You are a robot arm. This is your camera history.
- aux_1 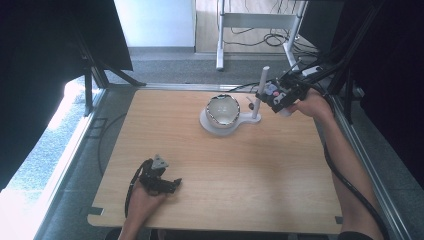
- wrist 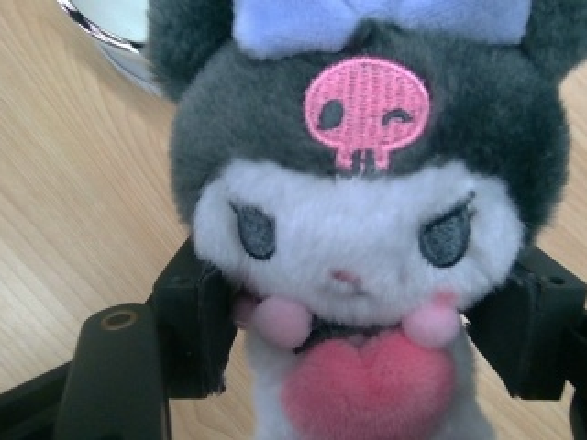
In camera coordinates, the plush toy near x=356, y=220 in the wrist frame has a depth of 63 millimeters.
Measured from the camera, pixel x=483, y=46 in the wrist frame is 60 millimeters away.
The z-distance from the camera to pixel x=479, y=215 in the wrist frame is 65 millimeters.
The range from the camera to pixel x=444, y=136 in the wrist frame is 60 millimeters.
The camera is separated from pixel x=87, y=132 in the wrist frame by 283 millimeters.
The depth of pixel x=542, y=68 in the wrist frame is 61 millimeters.
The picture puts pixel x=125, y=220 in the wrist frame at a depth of 277 millimeters.
